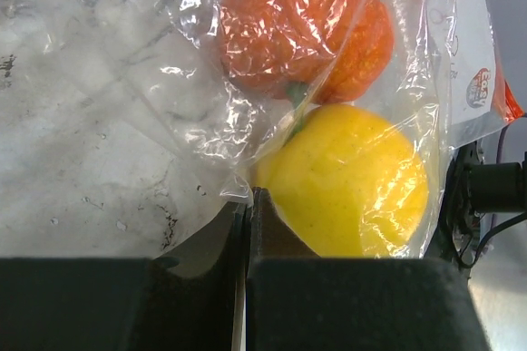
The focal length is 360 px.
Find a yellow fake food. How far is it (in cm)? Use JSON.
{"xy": [346, 182], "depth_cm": 14.4}
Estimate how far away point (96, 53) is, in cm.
13.7
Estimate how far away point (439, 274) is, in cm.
3.3
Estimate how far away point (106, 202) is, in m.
0.134
